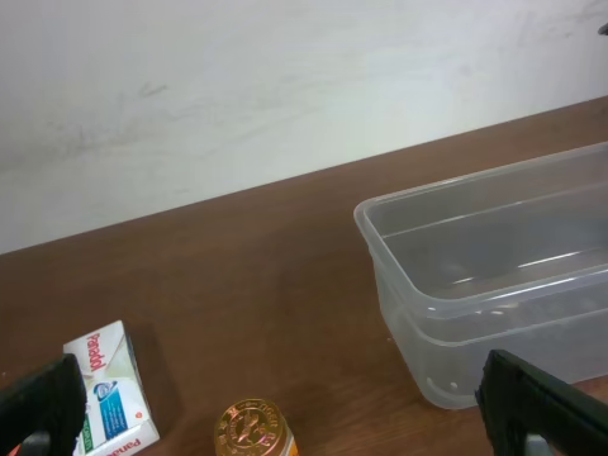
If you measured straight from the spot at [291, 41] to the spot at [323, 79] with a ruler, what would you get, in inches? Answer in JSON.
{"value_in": 2.7}

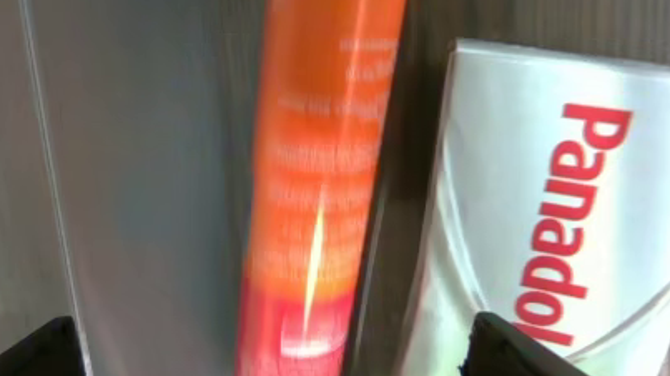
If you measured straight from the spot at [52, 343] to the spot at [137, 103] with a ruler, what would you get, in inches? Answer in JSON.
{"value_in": 3.6}

